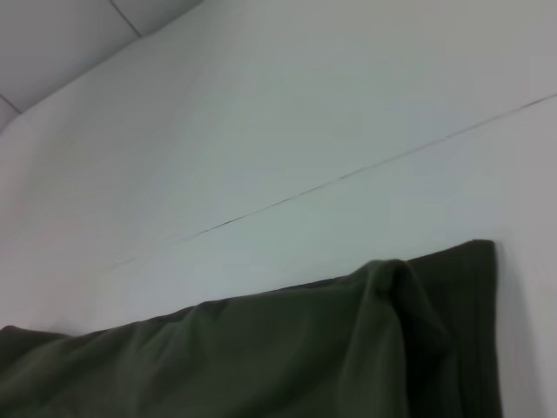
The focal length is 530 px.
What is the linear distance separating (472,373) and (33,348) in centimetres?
40.3

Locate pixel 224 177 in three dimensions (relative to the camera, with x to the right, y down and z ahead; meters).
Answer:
(-0.056, -0.033, 0.499)

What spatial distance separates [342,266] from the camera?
0.337m

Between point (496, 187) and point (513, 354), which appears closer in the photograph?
point (513, 354)

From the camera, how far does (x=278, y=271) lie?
14.49 inches

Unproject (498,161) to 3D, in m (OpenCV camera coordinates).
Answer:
(0.129, -0.030, 0.320)

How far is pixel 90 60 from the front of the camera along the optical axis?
3.443ft

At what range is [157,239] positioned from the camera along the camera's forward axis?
0.493m

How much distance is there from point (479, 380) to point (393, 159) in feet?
0.586

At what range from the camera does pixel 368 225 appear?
347 millimetres

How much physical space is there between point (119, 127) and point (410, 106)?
48.8 cm

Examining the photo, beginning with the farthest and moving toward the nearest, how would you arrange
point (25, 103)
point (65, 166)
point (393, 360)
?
point (25, 103), point (65, 166), point (393, 360)

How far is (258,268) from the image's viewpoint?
15.09 inches

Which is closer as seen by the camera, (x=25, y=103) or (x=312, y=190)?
(x=312, y=190)

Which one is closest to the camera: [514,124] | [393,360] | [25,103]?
[393,360]

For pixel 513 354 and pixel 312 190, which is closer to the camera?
pixel 513 354

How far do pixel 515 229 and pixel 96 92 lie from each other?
33.00 inches

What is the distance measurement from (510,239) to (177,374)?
0.721 feet

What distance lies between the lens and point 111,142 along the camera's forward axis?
0.736 meters

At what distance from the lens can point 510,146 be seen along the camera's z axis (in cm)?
32.2

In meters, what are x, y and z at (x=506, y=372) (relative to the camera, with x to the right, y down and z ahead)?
(0.100, 0.071, 0.237)

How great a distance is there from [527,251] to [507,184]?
50mm

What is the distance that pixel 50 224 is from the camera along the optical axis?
66.8 cm
